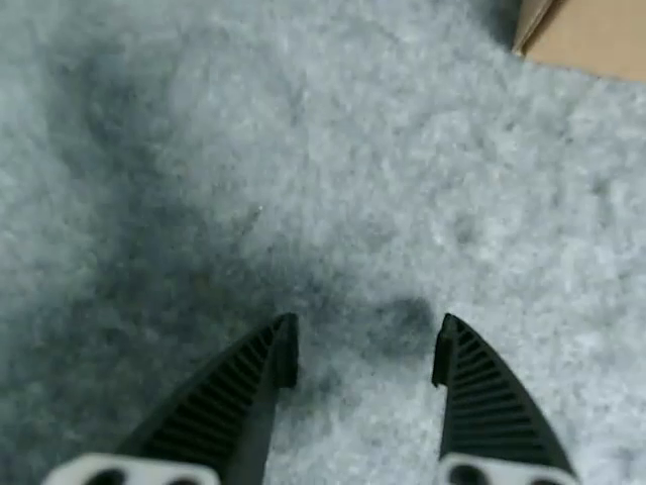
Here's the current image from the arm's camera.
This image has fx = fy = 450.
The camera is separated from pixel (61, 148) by 0.146 m.
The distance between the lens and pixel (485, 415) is 0.089 m.
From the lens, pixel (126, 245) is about 0.142 m away.
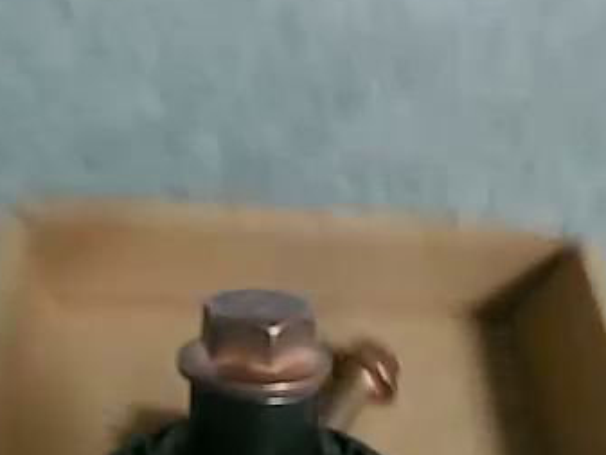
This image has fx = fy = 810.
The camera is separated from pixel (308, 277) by 0.227 m.
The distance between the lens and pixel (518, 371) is 0.243 m.
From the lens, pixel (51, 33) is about 0.301 m away.
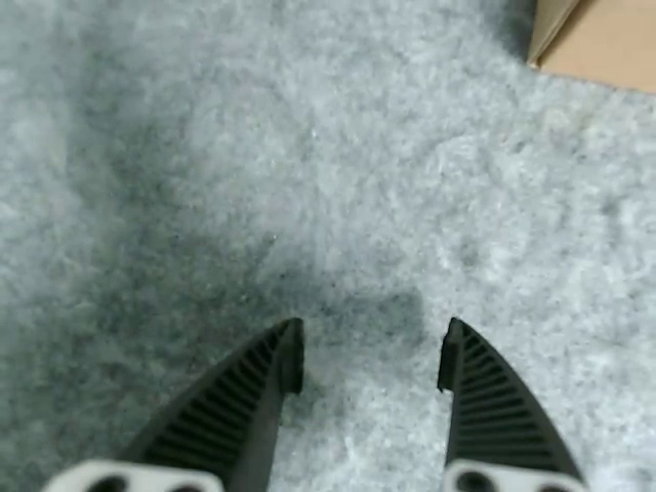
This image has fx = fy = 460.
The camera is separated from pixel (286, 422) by 0.133 m.
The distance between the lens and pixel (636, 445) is 0.132 m.
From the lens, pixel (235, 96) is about 0.145 m away.
